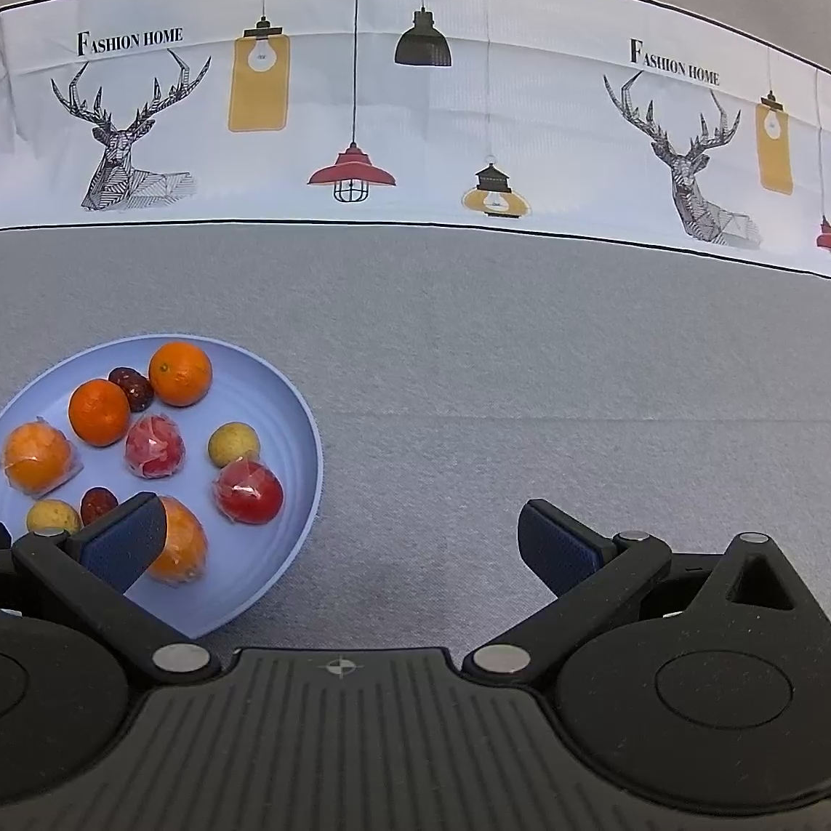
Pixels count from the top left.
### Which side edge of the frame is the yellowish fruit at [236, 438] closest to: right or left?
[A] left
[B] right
A

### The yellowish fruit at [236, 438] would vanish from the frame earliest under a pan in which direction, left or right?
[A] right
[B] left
A

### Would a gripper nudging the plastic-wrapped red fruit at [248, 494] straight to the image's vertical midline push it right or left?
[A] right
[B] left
A

